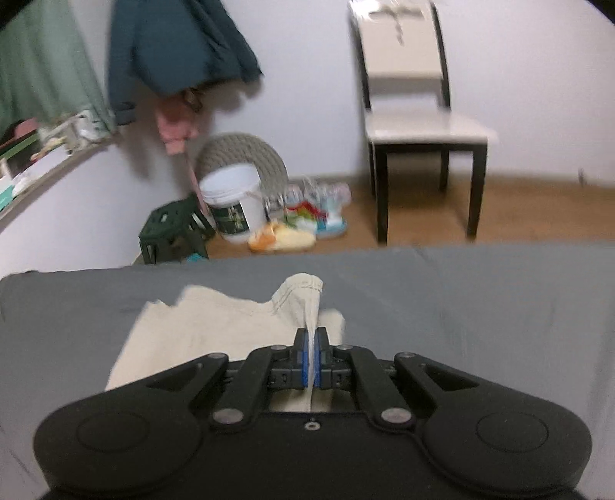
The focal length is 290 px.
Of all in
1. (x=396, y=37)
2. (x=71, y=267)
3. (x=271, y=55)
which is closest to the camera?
(x=71, y=267)

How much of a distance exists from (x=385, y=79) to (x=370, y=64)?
101 millimetres

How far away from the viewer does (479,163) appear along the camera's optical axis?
0.781 metres

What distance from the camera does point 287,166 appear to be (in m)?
1.374

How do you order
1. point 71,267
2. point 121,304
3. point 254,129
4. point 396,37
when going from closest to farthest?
1. point 121,304
2. point 71,267
3. point 396,37
4. point 254,129

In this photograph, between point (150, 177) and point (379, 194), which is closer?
point (379, 194)

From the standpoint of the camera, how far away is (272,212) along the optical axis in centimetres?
119.3

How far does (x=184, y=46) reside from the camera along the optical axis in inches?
28.93

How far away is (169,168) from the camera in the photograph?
4.241 feet

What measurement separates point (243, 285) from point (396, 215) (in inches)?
41.18

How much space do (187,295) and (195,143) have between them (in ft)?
4.376

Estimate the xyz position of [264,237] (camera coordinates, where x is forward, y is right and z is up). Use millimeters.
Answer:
(1113, -187, 113)

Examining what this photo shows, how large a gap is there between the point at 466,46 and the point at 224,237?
1.408m

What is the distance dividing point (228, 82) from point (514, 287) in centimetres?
137.0

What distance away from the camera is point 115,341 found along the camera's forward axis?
0.205 metres

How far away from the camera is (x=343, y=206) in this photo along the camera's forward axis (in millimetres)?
1265

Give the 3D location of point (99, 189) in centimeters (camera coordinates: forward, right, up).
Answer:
(86.0, -82.4, 29.7)

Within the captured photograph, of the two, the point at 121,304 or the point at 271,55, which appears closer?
the point at 121,304

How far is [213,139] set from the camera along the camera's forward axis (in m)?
1.267

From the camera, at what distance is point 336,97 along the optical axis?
112.5 centimetres

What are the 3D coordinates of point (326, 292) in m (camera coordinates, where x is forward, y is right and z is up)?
(0.208, 0.011, -0.019)

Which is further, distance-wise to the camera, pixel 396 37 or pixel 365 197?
pixel 365 197

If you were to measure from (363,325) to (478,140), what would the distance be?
83.7 centimetres
